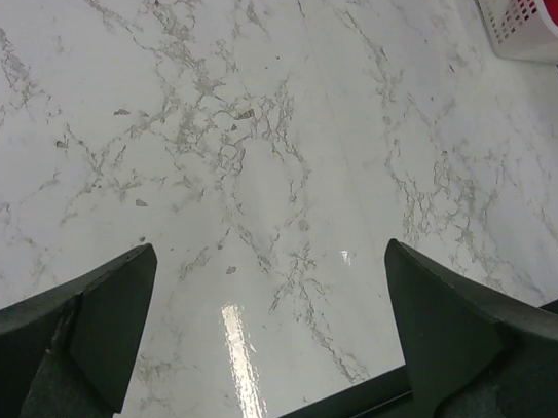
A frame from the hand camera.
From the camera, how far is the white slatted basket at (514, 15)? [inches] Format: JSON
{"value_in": 23.8}
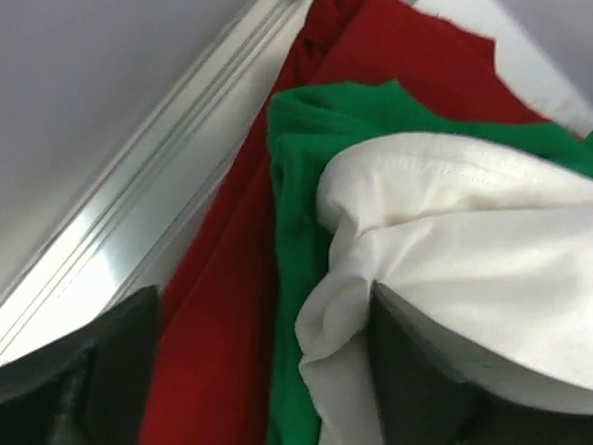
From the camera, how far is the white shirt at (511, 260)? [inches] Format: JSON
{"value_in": 5.5}
